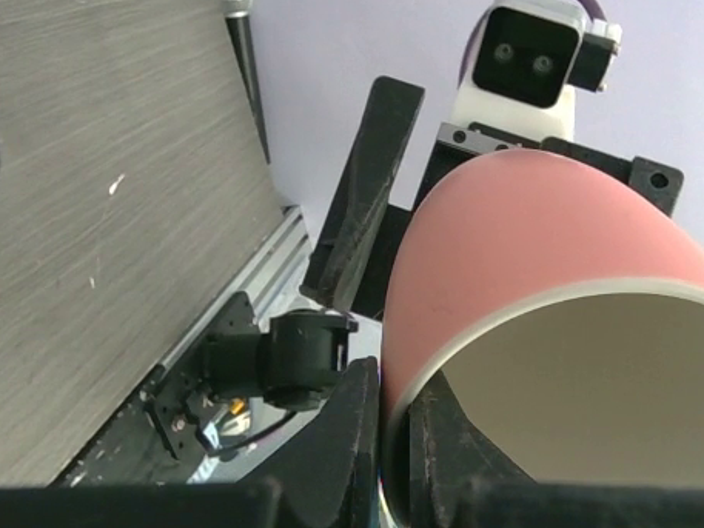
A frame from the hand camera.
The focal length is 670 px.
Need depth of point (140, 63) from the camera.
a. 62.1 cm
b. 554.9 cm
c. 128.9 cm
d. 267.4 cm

a. 62.1 cm

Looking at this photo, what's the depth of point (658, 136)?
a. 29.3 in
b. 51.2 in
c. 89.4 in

a. 29.3 in

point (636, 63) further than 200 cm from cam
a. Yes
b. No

b. No

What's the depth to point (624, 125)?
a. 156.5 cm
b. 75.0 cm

b. 75.0 cm

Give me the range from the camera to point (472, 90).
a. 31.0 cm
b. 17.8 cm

a. 31.0 cm

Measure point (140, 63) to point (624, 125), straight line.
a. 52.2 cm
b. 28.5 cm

a. 52.2 cm

